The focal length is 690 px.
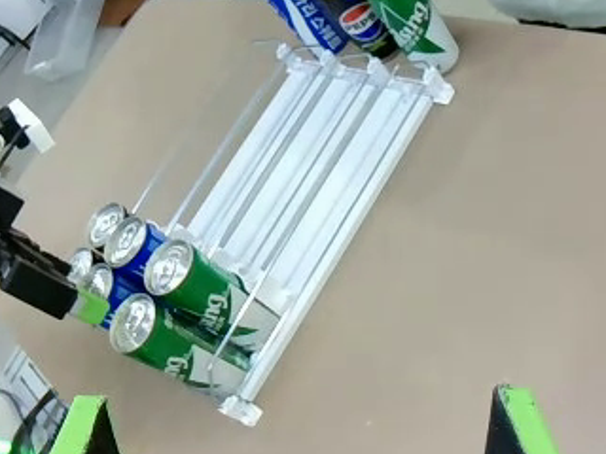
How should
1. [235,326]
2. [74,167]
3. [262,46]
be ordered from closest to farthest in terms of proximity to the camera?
[235,326], [262,46], [74,167]

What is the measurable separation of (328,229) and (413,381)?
0.180 metres

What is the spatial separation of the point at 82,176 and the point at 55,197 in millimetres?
76

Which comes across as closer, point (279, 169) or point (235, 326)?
point (235, 326)

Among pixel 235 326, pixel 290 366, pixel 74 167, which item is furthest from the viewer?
pixel 74 167

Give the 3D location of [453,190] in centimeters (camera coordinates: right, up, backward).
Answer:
(14.6, 3.5, -65.8)

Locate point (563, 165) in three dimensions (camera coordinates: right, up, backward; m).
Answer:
(0.232, 0.053, -0.584)

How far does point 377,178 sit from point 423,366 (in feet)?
0.663

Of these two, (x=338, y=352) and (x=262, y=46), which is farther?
(x=262, y=46)

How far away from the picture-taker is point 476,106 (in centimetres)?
68.5

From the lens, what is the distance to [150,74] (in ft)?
3.746

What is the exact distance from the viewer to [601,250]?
52.3cm

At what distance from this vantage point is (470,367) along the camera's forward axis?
558 mm

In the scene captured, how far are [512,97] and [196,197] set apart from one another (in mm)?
413

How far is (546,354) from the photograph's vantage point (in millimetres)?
517

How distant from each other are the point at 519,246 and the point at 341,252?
0.198 metres

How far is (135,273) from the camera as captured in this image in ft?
1.856

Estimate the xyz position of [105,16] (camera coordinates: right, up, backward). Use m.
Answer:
(-0.980, 1.034, -3.207)

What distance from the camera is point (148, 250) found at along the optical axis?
1.878ft

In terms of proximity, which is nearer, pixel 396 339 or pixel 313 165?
pixel 396 339

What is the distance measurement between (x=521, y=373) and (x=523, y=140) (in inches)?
8.82

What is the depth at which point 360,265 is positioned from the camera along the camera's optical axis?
2.290 feet

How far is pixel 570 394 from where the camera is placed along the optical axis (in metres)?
0.487
